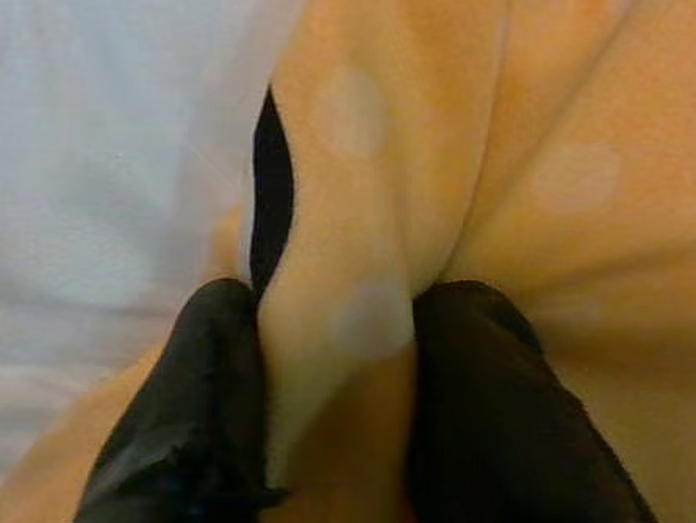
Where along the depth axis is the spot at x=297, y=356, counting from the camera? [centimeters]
7.4 centimeters.

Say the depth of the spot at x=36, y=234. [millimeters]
104 millimeters.

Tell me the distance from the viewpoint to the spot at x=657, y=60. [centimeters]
7.9 centimeters.

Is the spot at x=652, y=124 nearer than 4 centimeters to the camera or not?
Nope.

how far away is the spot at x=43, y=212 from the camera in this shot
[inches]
4.0 inches.

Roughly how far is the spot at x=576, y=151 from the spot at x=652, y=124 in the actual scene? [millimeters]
9 millimeters.

